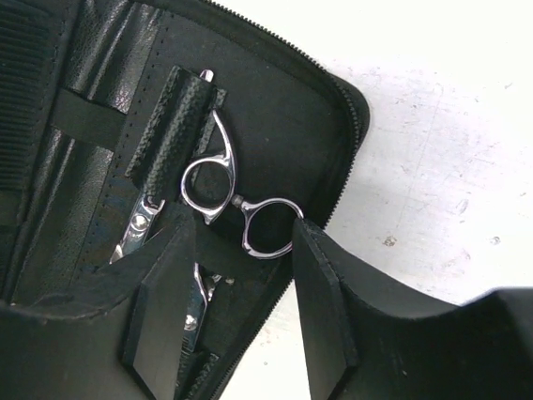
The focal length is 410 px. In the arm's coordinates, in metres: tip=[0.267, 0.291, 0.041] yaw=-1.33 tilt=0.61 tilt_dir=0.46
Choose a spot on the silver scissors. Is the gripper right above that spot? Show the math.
Silver scissors: pixel (224, 160)
Going straight down, the gripper lands at: (251, 203)
Offset right in the image ~ -0.011 m
Offset up in the image ~ 0.018 m
Image right, in the arm's axes = (cos(yaw), sin(yaw)) = (cos(-1.33), sin(-1.33)) = (0.238, -0.971)
Image up, in the arm's axes = (-sin(yaw), cos(yaw)) = (0.971, 0.238)
Move = offset right * image right + offset up * image up = -0.011 * (0.238, -0.971) + 0.018 * (0.971, 0.238) = (0.015, 0.015) m
New position = tip + move = (0.267, 0.291) + (0.015, 0.015) = (0.282, 0.306) m
Length of the move = sqrt(0.015**2 + 0.015**2) = 0.021 m
Lined up (within 0.02 m)? 0.021 >= 0.02, so no
